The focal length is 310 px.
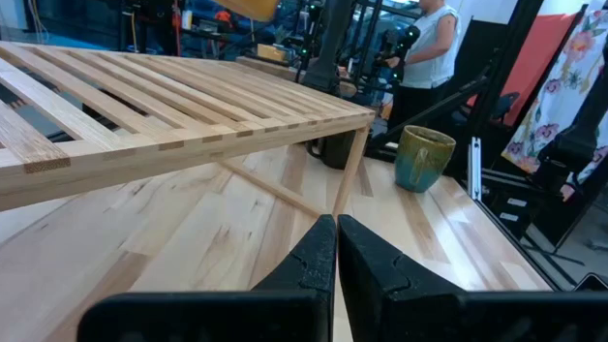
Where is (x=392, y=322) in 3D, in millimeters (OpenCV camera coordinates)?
(16, 27, 56)

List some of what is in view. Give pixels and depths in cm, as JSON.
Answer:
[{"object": "brown-olive mug", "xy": [424, 158], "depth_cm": 61.4}]

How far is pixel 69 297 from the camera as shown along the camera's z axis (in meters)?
0.259

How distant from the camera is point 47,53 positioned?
0.845 ft

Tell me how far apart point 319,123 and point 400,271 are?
0.764 ft

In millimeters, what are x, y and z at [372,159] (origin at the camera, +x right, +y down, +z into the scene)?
(173, -29, 794)

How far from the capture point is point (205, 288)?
0.302 m

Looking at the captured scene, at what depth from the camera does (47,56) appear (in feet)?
0.839

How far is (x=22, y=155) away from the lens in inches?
4.77

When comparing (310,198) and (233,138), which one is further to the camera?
(310,198)

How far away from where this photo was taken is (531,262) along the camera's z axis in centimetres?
50.8

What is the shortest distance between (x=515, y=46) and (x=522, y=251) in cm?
47.6

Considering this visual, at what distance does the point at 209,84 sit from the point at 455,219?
0.503 metres

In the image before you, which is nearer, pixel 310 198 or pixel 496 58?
pixel 310 198

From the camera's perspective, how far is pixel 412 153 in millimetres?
624

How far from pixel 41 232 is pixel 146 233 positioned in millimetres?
97

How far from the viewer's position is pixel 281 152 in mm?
656

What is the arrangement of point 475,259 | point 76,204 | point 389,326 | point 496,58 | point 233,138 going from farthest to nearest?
1. point 496,58
2. point 475,259
3. point 76,204
4. point 233,138
5. point 389,326
